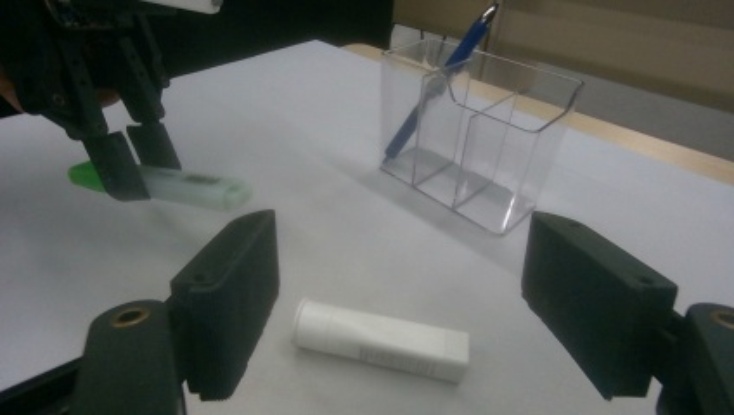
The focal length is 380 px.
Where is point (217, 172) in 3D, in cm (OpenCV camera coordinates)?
(-13.0, -3.3, 33.0)

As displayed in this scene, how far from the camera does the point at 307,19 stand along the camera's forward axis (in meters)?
1.06

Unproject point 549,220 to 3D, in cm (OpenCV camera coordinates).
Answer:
(4.4, 0.3, 9.0)

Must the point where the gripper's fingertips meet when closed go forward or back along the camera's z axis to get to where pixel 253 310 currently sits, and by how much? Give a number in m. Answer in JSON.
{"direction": "back", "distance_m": 0.031}

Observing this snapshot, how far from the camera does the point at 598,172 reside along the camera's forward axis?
0.34 m

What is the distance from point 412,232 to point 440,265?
0.115 feet

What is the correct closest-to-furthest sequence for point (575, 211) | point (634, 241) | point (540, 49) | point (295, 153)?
point (634, 241)
point (575, 211)
point (295, 153)
point (540, 49)

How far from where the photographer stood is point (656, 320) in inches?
2.57

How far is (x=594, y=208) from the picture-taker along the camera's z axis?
11.85 inches

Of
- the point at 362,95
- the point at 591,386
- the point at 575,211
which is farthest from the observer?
the point at 362,95

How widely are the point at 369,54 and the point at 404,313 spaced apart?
52.0 cm

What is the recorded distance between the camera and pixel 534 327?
217mm

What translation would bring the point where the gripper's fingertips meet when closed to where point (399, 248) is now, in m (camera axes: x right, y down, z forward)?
(0.014, 0.019, 0.151)

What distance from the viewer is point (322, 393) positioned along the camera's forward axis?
7.33 inches

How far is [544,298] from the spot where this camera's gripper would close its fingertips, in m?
0.04

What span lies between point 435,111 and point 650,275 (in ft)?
0.68

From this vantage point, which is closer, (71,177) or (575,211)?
(71,177)

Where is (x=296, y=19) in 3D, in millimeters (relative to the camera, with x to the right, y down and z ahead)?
(-189, -522, 1031)

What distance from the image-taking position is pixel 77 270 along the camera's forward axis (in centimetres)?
24.2

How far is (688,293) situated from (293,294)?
250 mm

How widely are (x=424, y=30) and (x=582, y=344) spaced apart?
196.5 cm

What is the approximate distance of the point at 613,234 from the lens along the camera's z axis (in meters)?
0.28

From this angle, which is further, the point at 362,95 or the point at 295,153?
the point at 362,95

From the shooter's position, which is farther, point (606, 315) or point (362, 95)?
point (362, 95)

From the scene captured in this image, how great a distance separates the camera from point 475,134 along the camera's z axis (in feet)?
0.80

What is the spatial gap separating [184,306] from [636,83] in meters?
1.75

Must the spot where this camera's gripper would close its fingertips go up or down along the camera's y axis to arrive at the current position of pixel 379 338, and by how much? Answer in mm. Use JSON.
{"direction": "down", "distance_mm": 56}
